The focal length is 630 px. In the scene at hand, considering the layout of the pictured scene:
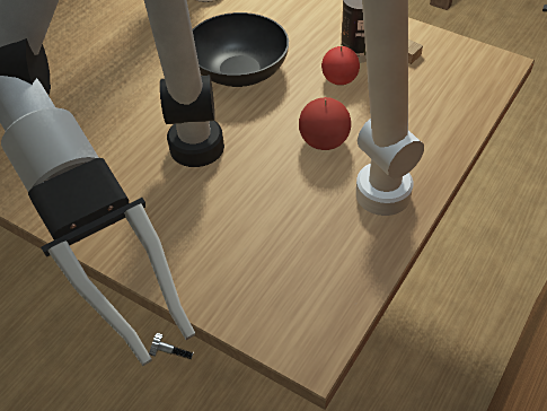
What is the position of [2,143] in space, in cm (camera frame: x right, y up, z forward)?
(-23.4, 5.3, 56.7)

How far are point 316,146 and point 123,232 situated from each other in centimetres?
30.4

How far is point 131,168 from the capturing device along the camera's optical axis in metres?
0.962

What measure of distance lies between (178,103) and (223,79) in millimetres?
162

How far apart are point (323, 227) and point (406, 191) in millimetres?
126

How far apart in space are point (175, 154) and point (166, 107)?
88mm

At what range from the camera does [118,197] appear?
552 mm

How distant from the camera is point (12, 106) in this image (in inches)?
22.42

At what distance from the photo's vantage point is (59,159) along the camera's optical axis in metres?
0.545

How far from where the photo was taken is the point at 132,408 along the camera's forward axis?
1.393 metres

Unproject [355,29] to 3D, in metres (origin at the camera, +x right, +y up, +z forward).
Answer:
(0.138, 0.291, 1.059)

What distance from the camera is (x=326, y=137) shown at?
0.925 m

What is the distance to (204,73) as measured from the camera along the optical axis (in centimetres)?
103.1

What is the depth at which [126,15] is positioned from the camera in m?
1.222
